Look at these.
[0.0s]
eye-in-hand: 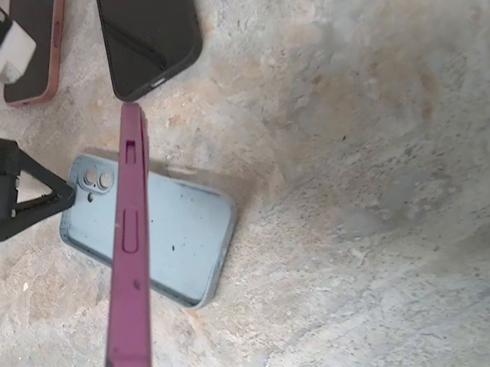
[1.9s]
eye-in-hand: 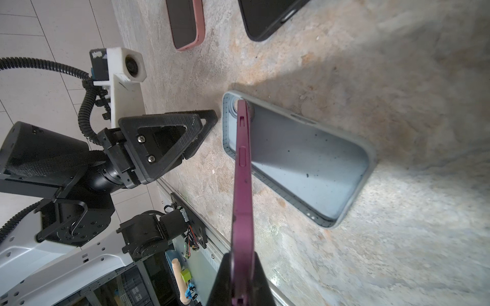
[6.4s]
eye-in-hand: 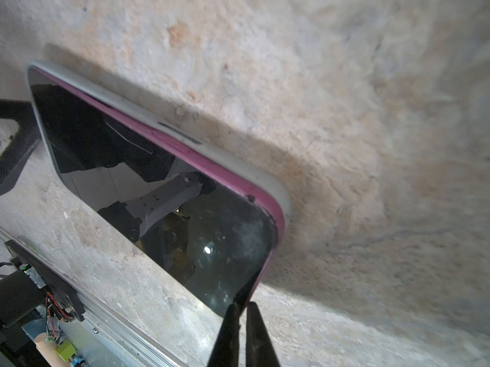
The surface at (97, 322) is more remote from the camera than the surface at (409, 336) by 0.216 meters.
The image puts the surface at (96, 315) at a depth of 0.280 meters.
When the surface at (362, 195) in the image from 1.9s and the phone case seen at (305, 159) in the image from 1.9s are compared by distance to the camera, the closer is the surface at (362, 195) in the image from 1.9s.
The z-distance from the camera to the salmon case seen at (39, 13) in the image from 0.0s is 0.343 meters.
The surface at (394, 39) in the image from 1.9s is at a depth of 0.086 meters.
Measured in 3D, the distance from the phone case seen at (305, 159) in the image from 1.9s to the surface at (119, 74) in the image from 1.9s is 0.213 meters.
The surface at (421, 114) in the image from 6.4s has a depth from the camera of 0.054 meters.
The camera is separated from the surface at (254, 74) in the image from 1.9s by 0.161 meters.
